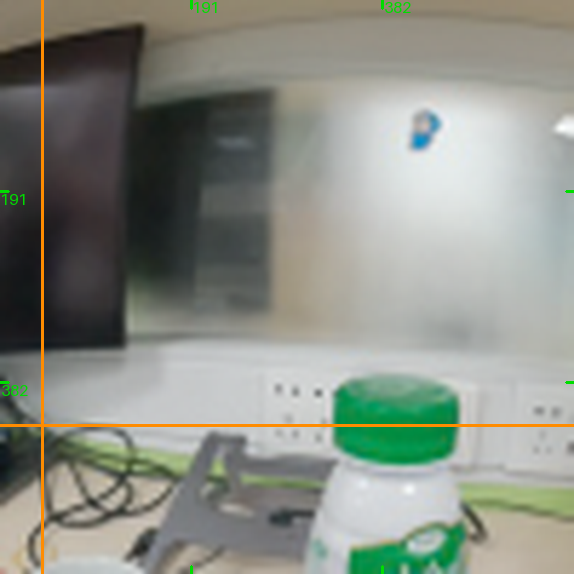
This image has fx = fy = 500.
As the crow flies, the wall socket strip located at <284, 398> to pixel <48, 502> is twenty-seven centimetres.
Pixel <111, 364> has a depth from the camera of fifty-three centimetres.
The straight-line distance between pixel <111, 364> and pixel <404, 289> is thirty-two centimetres.
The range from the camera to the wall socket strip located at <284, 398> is forty-seven centimetres.
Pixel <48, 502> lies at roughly forty-five centimetres from the camera.
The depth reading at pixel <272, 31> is forty-six centimetres.
